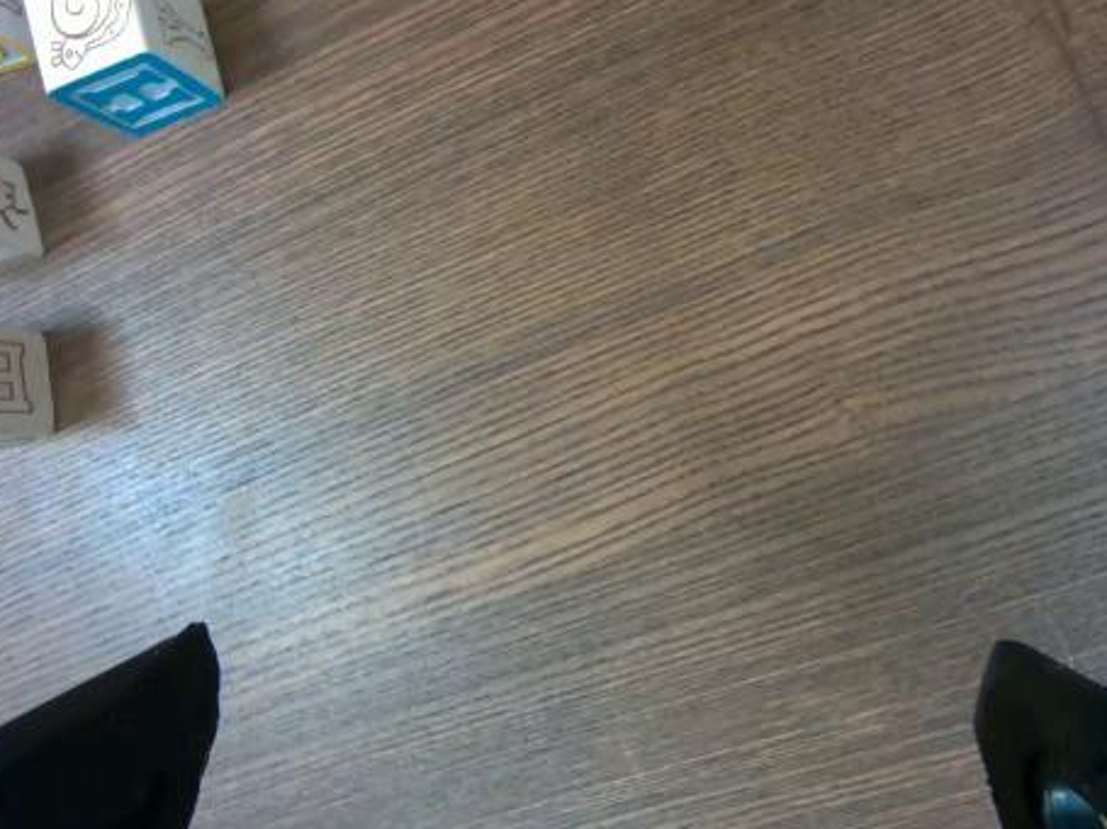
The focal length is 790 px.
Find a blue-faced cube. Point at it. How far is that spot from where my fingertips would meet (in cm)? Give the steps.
Where the fingertips would meet: at (597, 678), depth ≈ 9.5 cm
Blue-faced cube: at (127, 52), depth ≈ 18.8 cm
Ahead = object depth - fingertip depth = 18.8 - 9.5 = 9.3 cm
Right of the fingertips ≈ -11.3 cm
Down from the fingertips ≈ -11.6 cm
Distance = √(ahead² + right² + down²) = √(9.3² + (-11.3)² + (-11.6)²) = 18.7 cm
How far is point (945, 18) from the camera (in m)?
0.19
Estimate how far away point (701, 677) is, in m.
0.19
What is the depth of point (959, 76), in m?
0.19
